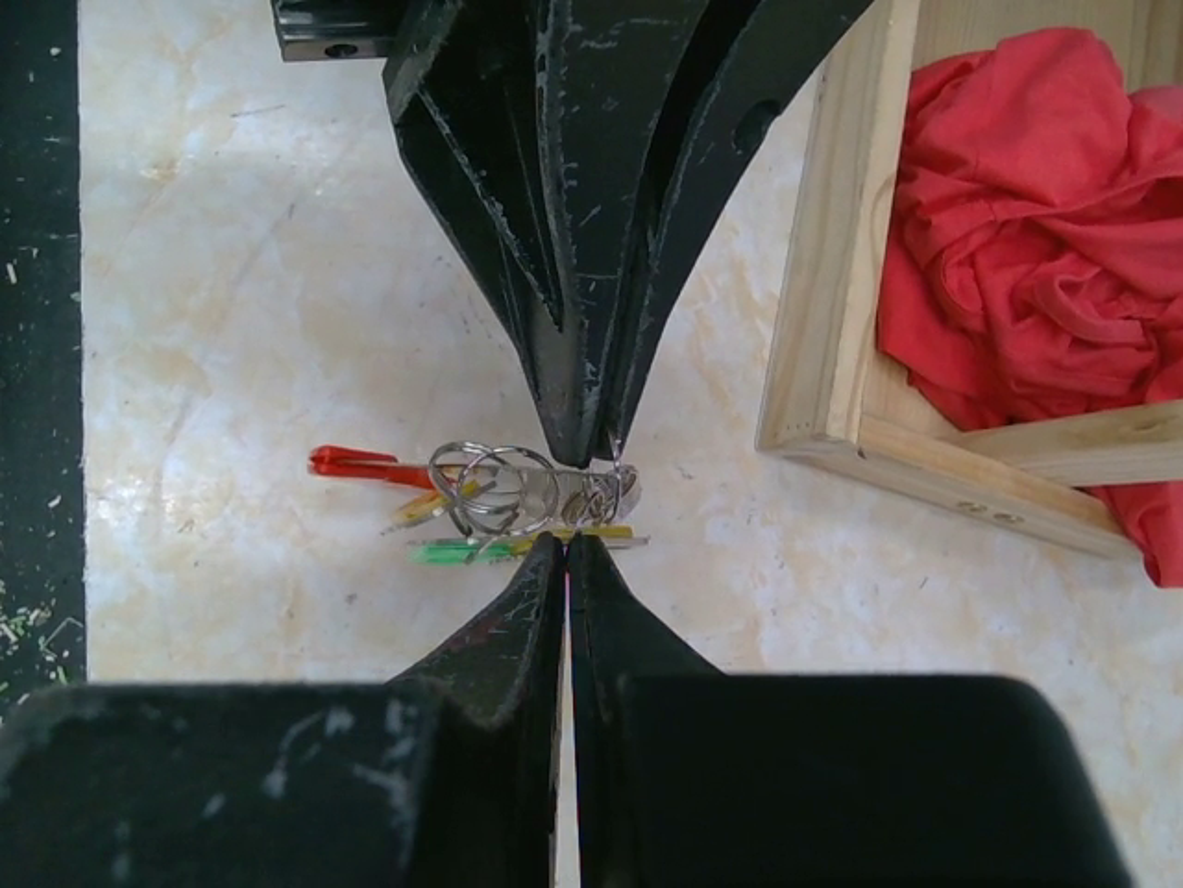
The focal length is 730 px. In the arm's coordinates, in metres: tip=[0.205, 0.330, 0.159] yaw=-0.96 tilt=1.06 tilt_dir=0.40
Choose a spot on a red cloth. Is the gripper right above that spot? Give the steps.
Red cloth: pixel (1032, 306)
Spot straight below the gripper: (441, 552)
Gap right in the picture ≈ 0.242 m
Gap up in the picture ≈ 0.110 m
Picture right, in the arm's axes = (cos(yaw), sin(yaw)) = (cos(-0.96), sin(-0.96)) = (0.574, -0.819)
Picture up, in the arm's axes = (-sin(yaw), cos(yaw)) = (0.819, 0.574)
Move = gap right × picture right + gap up × picture up = 0.242 × (0.574, -0.819) + 0.110 × (0.819, 0.574) = (0.229, -0.135) m
Target = tip + move = (0.205, 0.330) + (0.229, -0.135) = (0.434, 0.195) m
Distance to move = √(0.229² + (-0.135)²) = 0.266 m
Lined up (within 0.02 m)? 0.266 ≥ 0.02, so no
